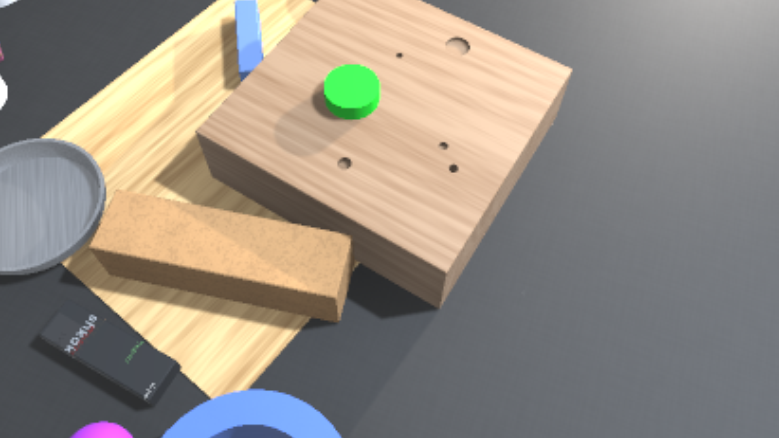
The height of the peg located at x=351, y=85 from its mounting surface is 0.013 m.
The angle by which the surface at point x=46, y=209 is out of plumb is 90 degrees.
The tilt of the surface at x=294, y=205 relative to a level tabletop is 90 degrees.
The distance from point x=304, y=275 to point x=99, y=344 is 0.128 m.
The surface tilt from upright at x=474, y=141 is 90 degrees.
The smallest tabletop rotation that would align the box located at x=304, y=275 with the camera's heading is 80 degrees.
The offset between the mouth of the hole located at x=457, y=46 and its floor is 0.003 m.
